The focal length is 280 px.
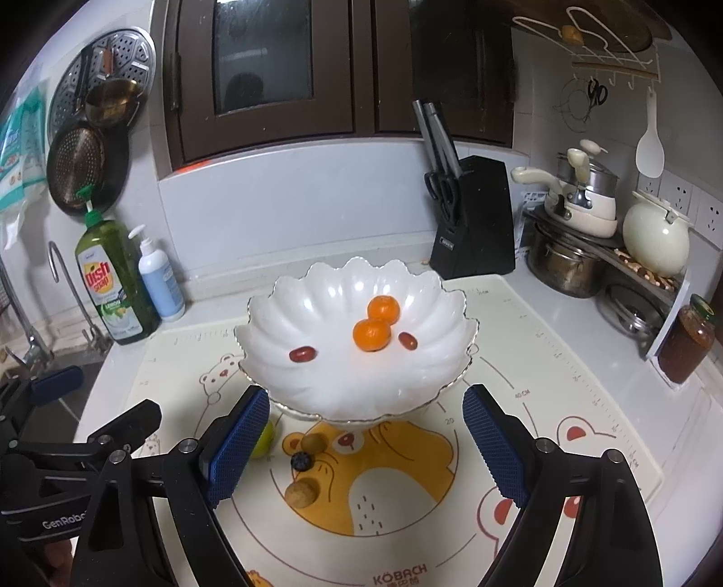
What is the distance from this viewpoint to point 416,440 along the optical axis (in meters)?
0.263

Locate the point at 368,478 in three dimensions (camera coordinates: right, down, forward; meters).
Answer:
(0.003, 0.159, 0.231)

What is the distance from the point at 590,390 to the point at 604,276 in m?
0.308

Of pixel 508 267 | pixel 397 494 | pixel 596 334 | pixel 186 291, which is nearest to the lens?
pixel 397 494

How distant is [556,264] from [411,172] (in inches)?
13.37

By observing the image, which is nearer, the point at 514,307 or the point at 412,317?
the point at 412,317

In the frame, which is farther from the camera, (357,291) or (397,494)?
(357,291)

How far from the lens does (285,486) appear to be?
222 mm

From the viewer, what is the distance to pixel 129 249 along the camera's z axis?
343 mm

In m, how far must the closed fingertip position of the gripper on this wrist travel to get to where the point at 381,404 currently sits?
0.176

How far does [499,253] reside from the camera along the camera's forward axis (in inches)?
19.15

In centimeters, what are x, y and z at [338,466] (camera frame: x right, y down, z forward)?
(-2.6, 15.2, 24.1)

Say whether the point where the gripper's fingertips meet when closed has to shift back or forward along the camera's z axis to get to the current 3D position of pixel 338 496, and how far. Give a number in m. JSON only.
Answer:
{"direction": "forward", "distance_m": 0.086}

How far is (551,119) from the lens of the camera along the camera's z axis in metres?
0.436

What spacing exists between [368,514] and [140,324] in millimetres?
468

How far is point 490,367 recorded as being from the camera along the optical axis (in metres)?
0.336

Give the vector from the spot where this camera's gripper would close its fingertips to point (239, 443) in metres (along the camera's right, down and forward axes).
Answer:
(-0.045, 0.010, -0.047)

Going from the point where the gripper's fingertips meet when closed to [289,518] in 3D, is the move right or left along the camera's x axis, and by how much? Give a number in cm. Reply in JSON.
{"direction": "left", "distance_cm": 7.0}

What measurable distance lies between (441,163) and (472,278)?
0.219 m

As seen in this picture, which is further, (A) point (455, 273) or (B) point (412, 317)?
(A) point (455, 273)

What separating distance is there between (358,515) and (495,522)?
12.7cm

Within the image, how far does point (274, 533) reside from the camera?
181 mm

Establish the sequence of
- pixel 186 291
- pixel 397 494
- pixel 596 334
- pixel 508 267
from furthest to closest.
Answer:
pixel 508 267
pixel 186 291
pixel 596 334
pixel 397 494

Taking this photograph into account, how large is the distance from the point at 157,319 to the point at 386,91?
2.048ft

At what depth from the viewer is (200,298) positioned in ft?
1.592

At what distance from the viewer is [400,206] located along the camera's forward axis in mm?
512

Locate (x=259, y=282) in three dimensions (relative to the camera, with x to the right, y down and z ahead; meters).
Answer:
(-0.202, -0.054, 0.505)
